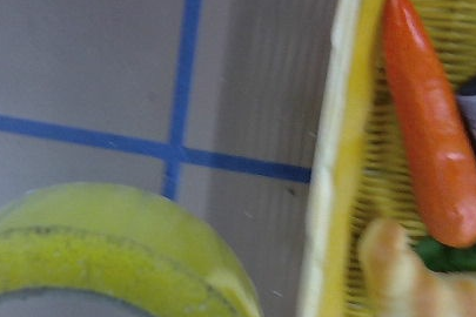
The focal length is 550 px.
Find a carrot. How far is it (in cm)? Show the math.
Location: (453, 199)
Edge pixels: (384, 8), (469, 245)
Apparent size = √((469 − 384)² + (245 − 8)²) = 252 px
Physical size ≈ 13.9 cm
Depth = focal length × physical size ÷ apparent size = 550 × 13.9 ÷ 252 = 30.3 cm
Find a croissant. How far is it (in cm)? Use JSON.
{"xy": [458, 315], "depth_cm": 31.9}
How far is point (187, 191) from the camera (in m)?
0.348
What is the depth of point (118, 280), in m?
0.123
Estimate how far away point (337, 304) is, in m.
0.338
